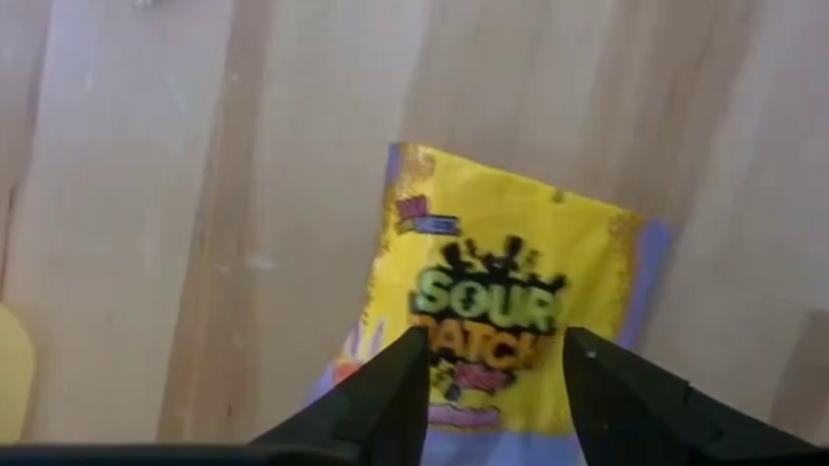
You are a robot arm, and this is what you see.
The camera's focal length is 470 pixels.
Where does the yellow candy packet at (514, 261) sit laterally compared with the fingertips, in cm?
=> 0.3 right
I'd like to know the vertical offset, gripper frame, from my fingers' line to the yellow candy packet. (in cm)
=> 1.9 up
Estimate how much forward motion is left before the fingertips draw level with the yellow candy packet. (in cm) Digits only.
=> 0.6
